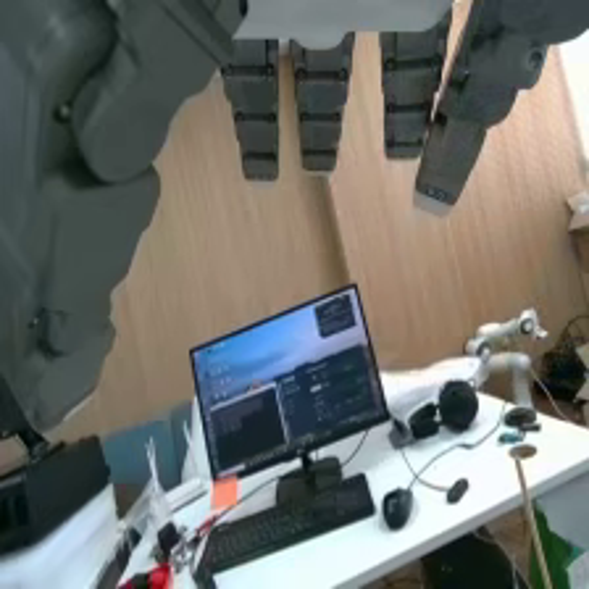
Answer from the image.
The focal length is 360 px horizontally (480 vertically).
**How long is the monitor at its longest point? [mm] Number only.**
527

